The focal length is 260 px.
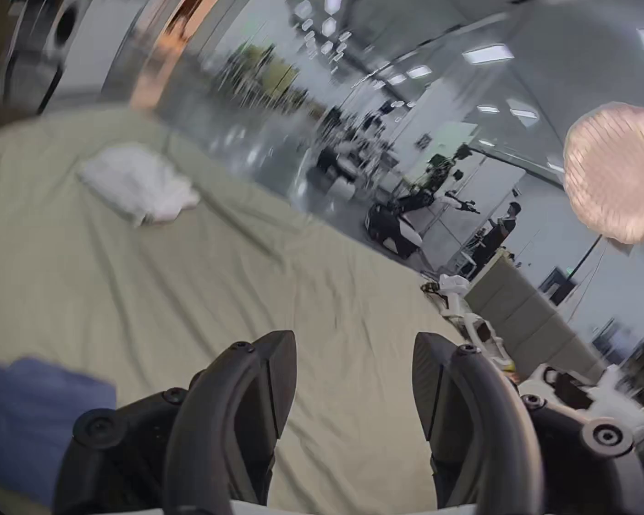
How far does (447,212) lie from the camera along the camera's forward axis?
3384 mm

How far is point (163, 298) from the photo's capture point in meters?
0.39

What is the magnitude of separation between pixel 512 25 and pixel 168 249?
6205mm

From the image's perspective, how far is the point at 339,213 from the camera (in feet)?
10.36

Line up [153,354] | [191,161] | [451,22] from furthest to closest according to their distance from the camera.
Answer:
[451,22] → [191,161] → [153,354]

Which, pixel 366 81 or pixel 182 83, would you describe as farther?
pixel 366 81

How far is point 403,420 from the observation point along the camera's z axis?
475 mm

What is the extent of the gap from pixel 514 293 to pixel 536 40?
5366mm

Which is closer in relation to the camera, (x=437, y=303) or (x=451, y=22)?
(x=437, y=303)

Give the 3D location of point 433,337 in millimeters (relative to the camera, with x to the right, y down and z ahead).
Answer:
(41, 31, 89)

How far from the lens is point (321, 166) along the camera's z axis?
389.3 cm

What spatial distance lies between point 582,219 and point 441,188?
1699mm

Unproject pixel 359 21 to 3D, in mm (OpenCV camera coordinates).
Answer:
(754, -6075, 4786)

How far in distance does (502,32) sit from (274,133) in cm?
522.8

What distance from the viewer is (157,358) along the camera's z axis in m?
0.32

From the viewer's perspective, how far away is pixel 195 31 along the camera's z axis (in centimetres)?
421.9

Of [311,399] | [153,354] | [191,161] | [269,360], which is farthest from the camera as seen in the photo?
[191,161]

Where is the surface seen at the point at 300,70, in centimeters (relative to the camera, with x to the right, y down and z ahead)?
(-69.7, -473.9, 549.7)

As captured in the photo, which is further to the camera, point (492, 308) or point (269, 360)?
point (492, 308)

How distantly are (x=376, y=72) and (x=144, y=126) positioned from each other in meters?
6.91

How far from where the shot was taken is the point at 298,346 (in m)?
0.51

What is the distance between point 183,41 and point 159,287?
7288 mm

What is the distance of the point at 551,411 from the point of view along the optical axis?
0.150ft
